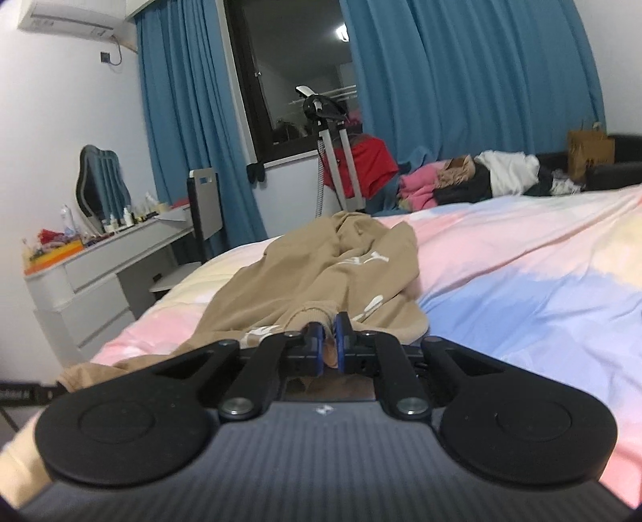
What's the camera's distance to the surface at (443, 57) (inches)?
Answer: 51.7 in
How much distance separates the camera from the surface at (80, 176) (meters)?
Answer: 1.183 m
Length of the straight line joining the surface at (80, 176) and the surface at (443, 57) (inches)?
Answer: 82.7 in
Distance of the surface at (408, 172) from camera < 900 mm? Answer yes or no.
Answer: no
